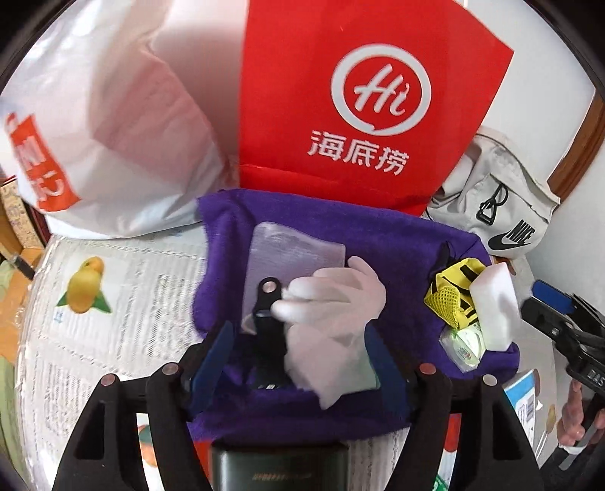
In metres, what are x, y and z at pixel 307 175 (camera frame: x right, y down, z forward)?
(0.008, -0.087, 0.221)

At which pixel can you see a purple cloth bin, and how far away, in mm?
[378,234], 250 mm

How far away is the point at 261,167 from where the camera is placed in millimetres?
216

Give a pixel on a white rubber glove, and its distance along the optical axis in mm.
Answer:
[333, 314], 156 mm

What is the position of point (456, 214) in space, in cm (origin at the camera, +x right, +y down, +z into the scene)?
(22.1, -6.7, 26.5)

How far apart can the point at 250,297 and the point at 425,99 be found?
0.226 meters

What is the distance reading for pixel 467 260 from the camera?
239 mm

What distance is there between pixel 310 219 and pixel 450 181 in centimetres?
19.9

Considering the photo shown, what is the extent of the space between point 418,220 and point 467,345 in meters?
0.154

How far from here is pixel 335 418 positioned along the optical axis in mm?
138

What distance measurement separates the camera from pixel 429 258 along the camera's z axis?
0.261 m

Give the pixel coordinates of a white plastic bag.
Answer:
(106, 125)

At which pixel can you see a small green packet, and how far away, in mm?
[463,346], 180 mm

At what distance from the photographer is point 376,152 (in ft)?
0.625

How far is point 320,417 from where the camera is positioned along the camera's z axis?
13.7 cm

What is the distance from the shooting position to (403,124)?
0.528 feet

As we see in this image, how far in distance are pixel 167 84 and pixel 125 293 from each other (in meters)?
0.183

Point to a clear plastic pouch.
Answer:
(295, 253)

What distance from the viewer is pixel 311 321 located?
15.3 centimetres

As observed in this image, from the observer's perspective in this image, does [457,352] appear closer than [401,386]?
No

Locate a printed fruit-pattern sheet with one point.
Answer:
(95, 302)

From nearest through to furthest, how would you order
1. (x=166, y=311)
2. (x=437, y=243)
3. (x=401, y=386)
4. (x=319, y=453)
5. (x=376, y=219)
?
(x=401, y=386) < (x=319, y=453) < (x=166, y=311) < (x=376, y=219) < (x=437, y=243)

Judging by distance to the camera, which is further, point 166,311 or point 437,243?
point 437,243
